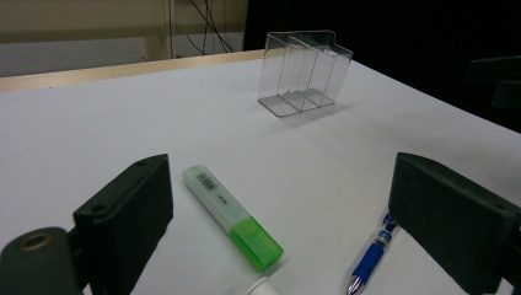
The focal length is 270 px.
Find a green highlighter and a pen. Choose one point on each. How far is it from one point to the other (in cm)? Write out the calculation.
Green highlighter: at (252, 239), depth ≈ 20.7 cm
Pen: at (366, 267), depth ≈ 20.7 cm
Difference across the image ≈ 9.2 cm
Depth difference = 20.7 - 20.7 = 0.0 cm
Total distance = √(difference across the image² + depth difference²) = √(9.2² + 0.0²) = 9.2 cm
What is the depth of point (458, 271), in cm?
7.4
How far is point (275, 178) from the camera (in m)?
0.29
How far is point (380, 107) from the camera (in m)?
0.47
